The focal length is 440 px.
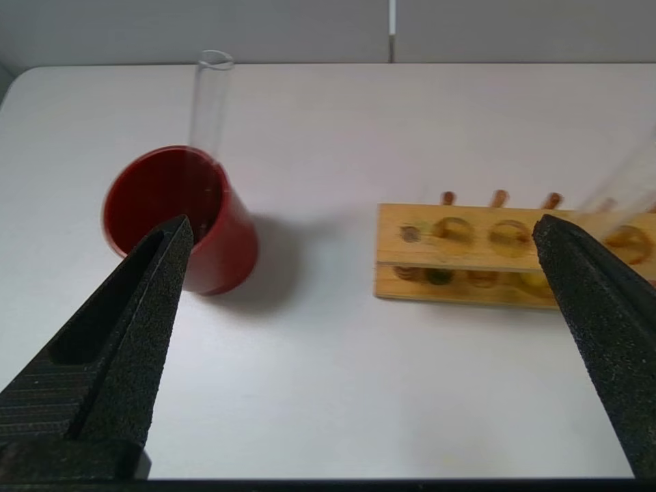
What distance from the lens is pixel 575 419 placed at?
28.1 centimetres

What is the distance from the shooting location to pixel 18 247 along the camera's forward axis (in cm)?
38.1

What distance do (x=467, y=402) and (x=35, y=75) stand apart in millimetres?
518

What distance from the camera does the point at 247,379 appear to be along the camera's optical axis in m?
0.316

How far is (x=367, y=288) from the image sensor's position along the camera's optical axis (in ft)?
1.083

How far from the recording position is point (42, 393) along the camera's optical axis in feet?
0.229

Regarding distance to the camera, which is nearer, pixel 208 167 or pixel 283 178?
pixel 208 167

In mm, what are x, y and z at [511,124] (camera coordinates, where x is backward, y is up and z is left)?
(-365, 101, -153)

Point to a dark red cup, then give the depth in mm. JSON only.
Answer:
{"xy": [226, 242], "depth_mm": 278}

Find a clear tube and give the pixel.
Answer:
(207, 102)

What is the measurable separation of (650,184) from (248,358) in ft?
0.858

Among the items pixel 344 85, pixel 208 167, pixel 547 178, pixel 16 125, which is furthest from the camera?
pixel 16 125

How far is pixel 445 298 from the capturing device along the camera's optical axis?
0.308 meters

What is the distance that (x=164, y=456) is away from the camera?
30.4cm

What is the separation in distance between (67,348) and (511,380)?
0.931 feet

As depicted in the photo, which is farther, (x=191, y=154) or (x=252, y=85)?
(x=252, y=85)

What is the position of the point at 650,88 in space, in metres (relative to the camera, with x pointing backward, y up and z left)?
(-0.361, 0.131, -0.268)

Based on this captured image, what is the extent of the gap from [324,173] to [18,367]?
0.286 meters

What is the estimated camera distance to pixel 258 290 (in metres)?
0.339
